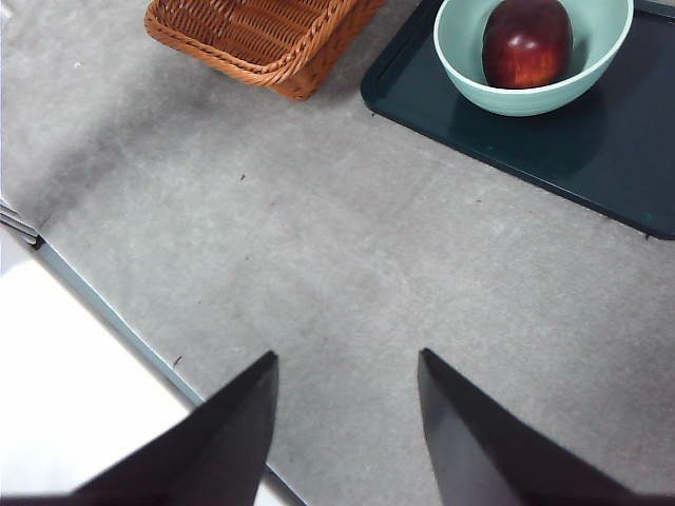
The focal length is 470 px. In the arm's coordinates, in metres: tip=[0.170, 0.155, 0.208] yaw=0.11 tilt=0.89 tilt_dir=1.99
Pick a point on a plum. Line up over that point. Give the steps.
Plum: pixel (525, 39)
Where the gripper would land: (454, 438)
Error right in the image ≈ 0.074 m
Error up in the image ≈ 0.227 m
Image right, in the arm's axes = (cos(yaw), sin(yaw)) = (cos(0.11), sin(0.11)) = (0.994, 0.110)
Image up, in the arm's axes = (-sin(yaw), cos(yaw)) = (-0.110, 0.994)
Move = error right · image right + error up · image up = 0.074 · (0.994, 0.110) + 0.227 · (-0.110, 0.994) = (0.049, 0.234) m
New position = tip + move = (0.170, 0.155) + (0.049, 0.234) = (0.219, 0.389) m
Distance to move = √(0.049² + 0.234²) = 0.239 m
Lined up already (within 0.02 m)? 0.239 ≥ 0.02, so no
